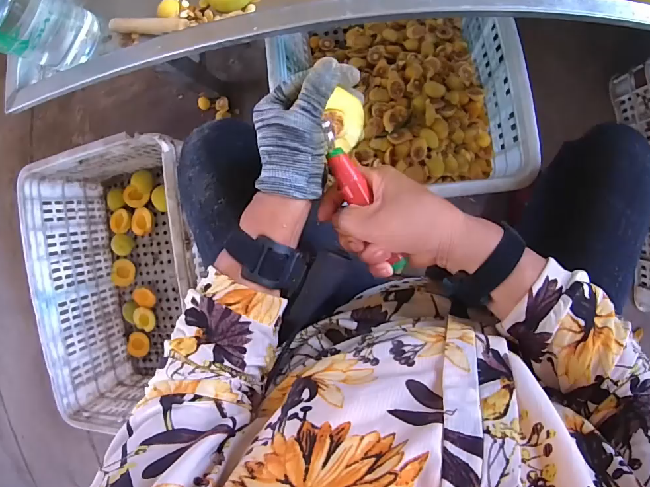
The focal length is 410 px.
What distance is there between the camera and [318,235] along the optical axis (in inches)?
13.50

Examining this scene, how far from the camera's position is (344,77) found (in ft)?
1.001

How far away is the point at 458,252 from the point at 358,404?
0.433 ft

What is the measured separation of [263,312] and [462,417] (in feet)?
0.582

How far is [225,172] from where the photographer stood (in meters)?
0.402

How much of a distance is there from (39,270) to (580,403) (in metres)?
0.838

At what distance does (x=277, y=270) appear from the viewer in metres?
0.319

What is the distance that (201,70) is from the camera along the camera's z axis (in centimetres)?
71.8

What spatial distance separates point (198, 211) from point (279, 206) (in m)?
0.144

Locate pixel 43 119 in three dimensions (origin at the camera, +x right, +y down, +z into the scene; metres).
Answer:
(-0.741, -0.338, 0.863)

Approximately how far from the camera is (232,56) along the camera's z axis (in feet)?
2.674

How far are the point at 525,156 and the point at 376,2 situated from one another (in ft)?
0.951

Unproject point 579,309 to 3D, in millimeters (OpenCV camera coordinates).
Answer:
(187, 47, 252)

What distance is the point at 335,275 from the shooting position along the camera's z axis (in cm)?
34.1

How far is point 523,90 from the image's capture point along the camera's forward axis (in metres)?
0.470

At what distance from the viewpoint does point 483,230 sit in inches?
11.19

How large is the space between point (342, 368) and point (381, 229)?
10.6 centimetres

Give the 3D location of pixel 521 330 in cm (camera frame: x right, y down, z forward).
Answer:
(15.2, 6.5, 28.2)
